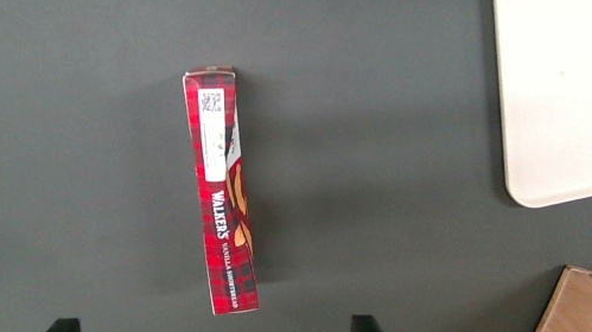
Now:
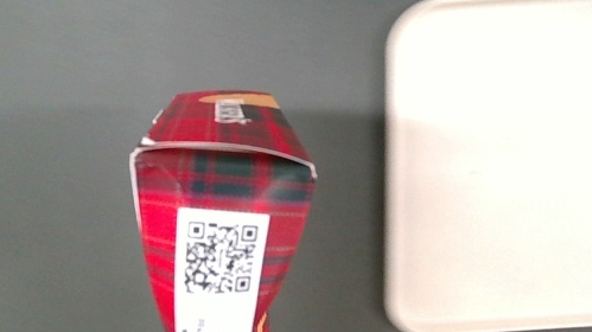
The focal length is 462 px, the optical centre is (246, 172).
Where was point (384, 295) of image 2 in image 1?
[505, 181]
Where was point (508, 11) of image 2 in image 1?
out of view
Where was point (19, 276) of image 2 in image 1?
hidden
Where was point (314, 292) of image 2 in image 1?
[448, 185]
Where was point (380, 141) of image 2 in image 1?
[489, 59]
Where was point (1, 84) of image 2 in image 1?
[205, 54]
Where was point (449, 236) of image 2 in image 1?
[547, 126]
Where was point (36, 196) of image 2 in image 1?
hidden
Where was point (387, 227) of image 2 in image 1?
[500, 125]
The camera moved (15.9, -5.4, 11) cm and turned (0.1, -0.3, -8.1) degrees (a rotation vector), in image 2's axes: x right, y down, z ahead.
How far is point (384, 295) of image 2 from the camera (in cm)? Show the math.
Same point in image 1: (505, 181)
Lens distortion: small
Without the rotation = (505, 181) rotated by (-0.1, 0.3, 8.1) degrees = (504, 219)
Disparity in x = 504 − 384 = 120 px
Pixels from centre = 504 − 246 = 258 px
Depth = (focal length × move right − pixels from centre × move ahead) / disparity = (462 × 15.9 − 258 × 11) / 120 = (7345.8 − 2838) / 120 = 4507.8 / 120 = 37.6 cm
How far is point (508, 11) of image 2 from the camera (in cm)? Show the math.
Same point in image 1: out of view, so can't triangulate
Depth by eye ≈ 31.8 cm
